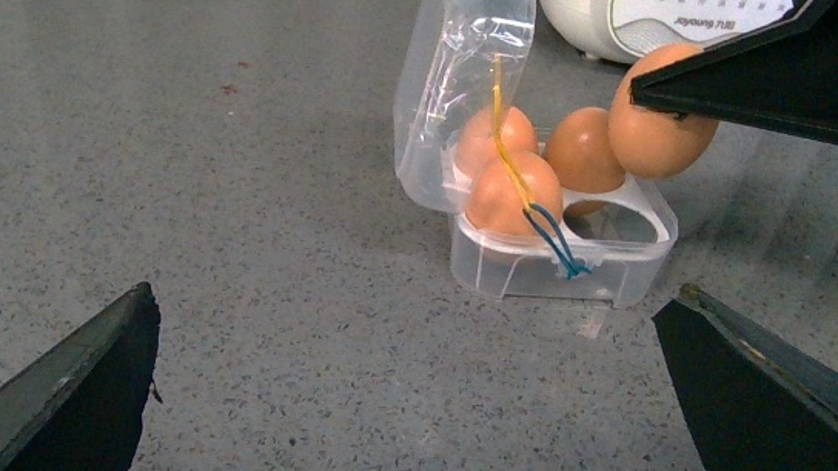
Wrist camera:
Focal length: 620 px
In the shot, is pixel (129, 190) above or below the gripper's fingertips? Pixel (129, 190) appears above the gripper's fingertips in the shot.
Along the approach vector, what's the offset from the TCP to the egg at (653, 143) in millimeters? For the fingertips to be even with the egg at (653, 143), the arm must advance 139 millimeters.
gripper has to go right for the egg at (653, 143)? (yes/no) Yes.
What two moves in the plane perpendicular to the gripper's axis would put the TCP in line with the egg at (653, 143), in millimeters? In the end effector's frame, pointing the fingers straight at the egg at (653, 143) calls for a shift of 111 millimeters to the right and 41 millimeters down.
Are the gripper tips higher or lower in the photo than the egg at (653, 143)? In the photo, the gripper tips appear lower than the egg at (653, 143).
